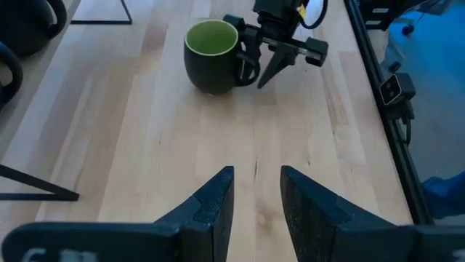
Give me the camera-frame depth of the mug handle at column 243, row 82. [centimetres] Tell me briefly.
That's 40.9 cm.
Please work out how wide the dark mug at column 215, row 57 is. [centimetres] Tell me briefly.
The dark mug at column 215, row 57: about 9.4 cm.
